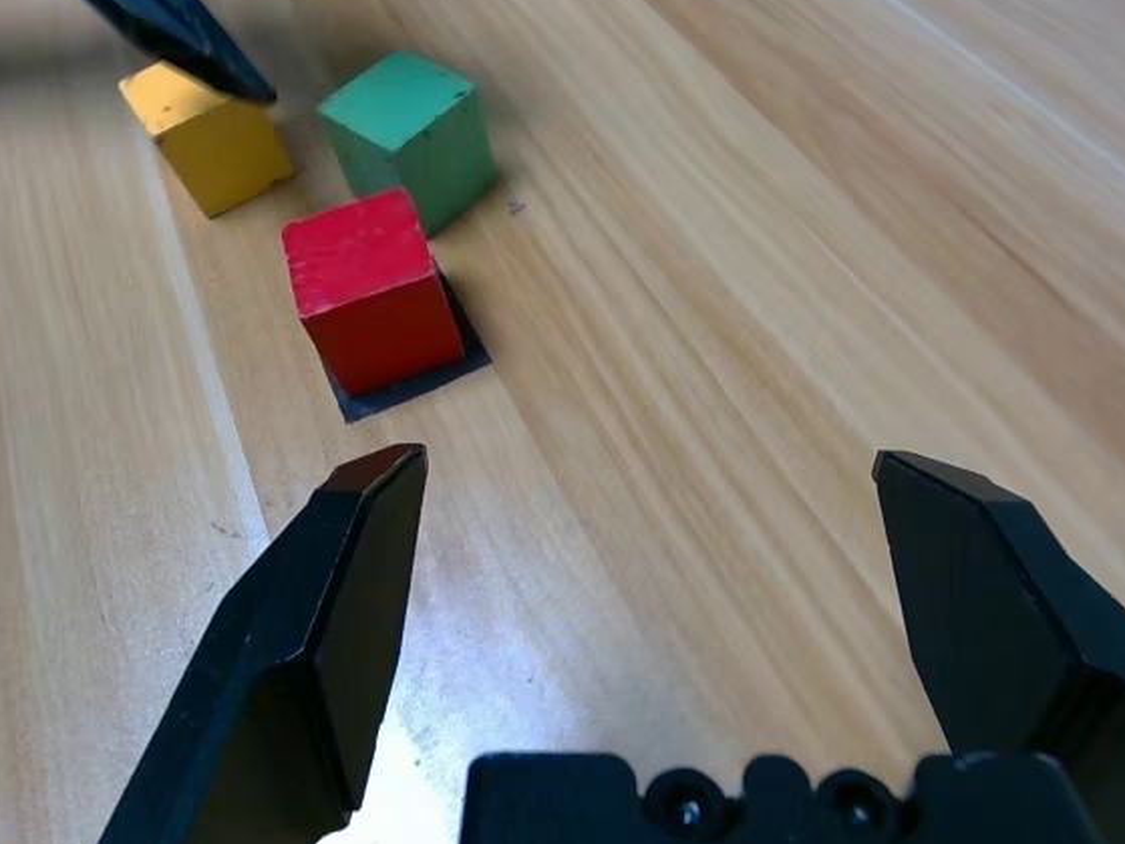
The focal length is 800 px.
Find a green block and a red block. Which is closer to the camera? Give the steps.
Green block: pixel (405, 123), depth ≈ 25.8 cm
Red block: pixel (375, 311), depth ≈ 22.5 cm
Comparison: 22.5 < 25.8
Closer: red block
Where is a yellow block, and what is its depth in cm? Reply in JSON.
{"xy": [218, 139], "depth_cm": 28.1}
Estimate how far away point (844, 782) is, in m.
0.06
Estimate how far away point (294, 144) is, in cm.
31.9
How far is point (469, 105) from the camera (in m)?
0.27
